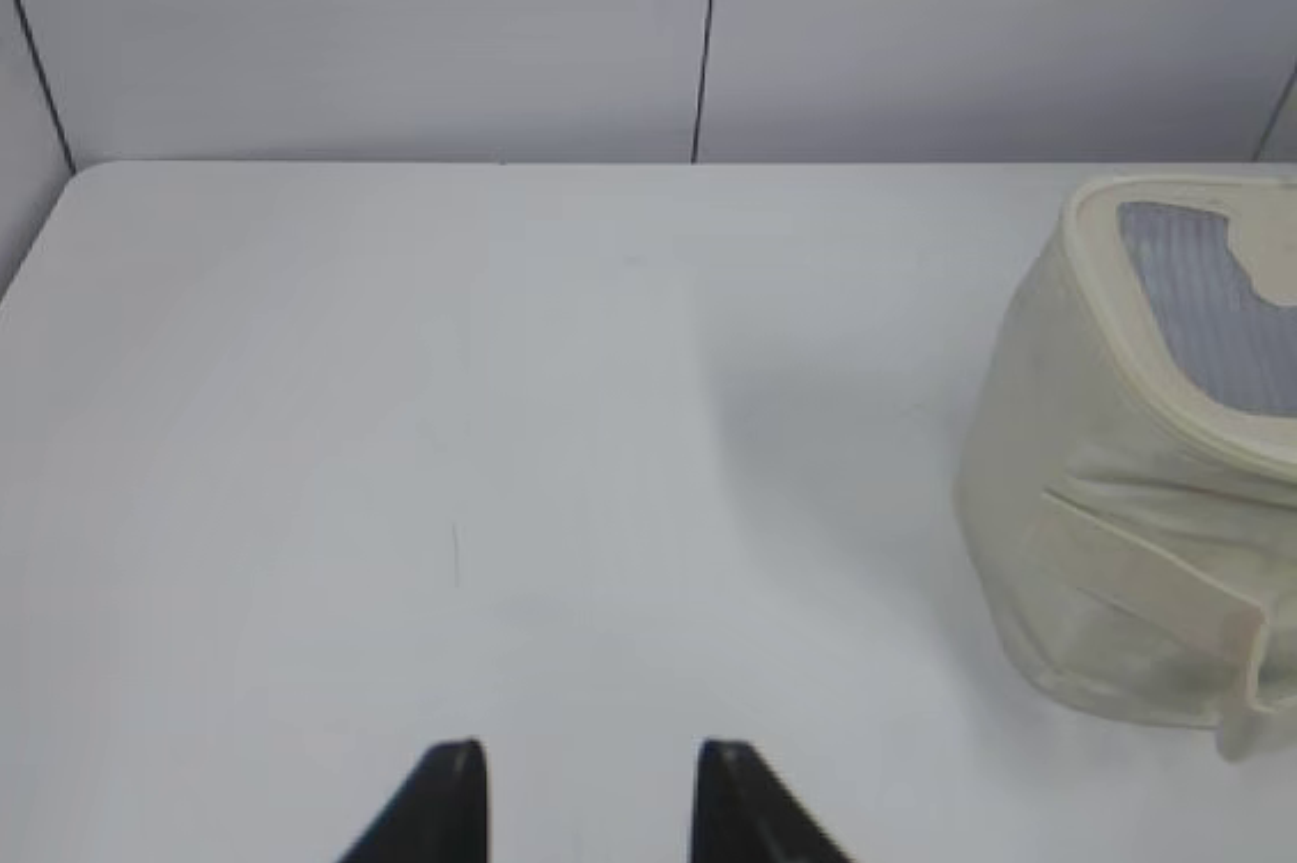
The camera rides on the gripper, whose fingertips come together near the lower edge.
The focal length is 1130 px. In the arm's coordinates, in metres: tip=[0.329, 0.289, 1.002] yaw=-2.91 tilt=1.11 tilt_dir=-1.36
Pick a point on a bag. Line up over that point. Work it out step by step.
Bag: pixel (1116, 554)
Going straight down, the gripper lands: below the image
Error right in the image ≈ 0.181 m
Error up in the image ≈ 0.183 m
Image right, in the arm's axes = (cos(yaw), sin(yaw)) = (cos(-2.91), sin(-2.91)) = (-0.973, -0.230)
Image up, in the arm's axes = (-sin(yaw), cos(yaw)) = (0.230, -0.973)
Move = error right * image right + error up * image up = 0.181 * (-0.973, -0.230) + 0.183 * (0.230, -0.973) = (-0.134, -0.220) m
New position = tip + move = (0.329, 0.289) + (-0.134, -0.220) = (0.195, 0.069) m
Length of the move = sqrt((-0.134)^2 + (-0.220)^2) = 0.258 m
Lined up before the move (within 0.02 m)? 0.258 >= 0.02, so no
